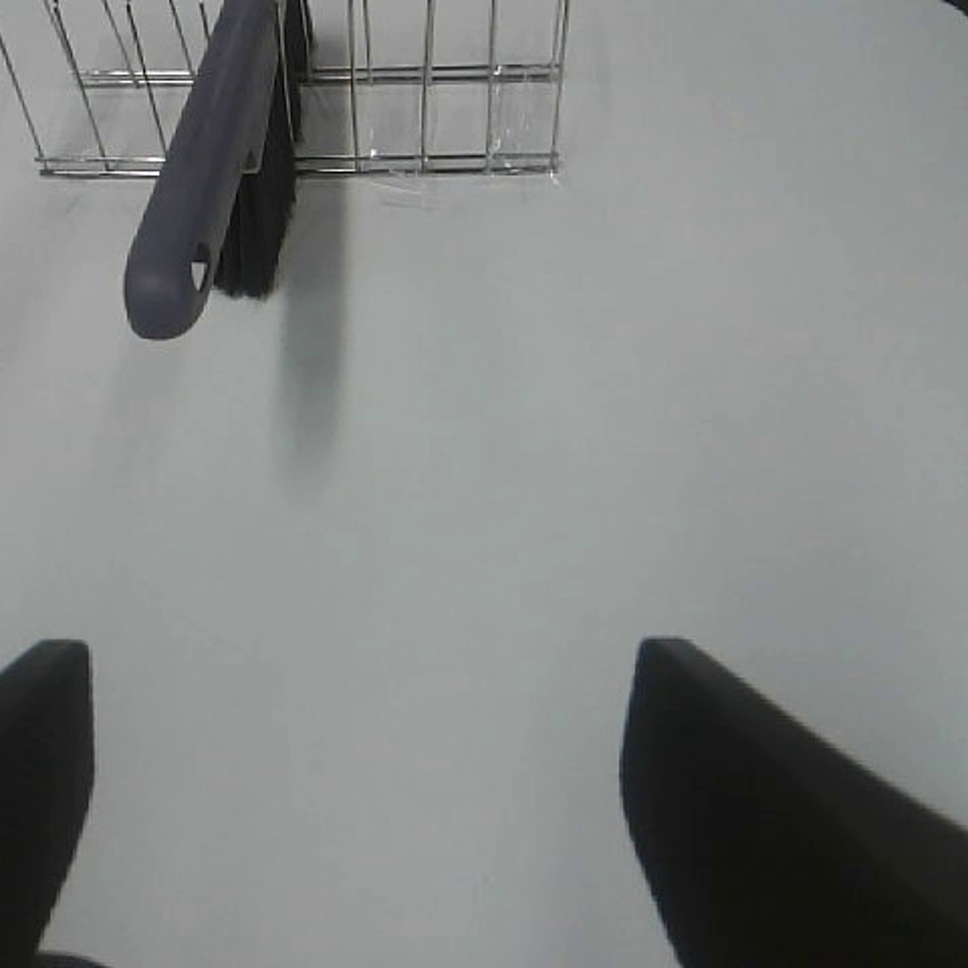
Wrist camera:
Operator: Give the along-axis distance from the fingertip plane to the brush.
Robot: around 29.2cm
Operator: Please check if the fingers are aligned to the brush within 3cm.
Robot: no
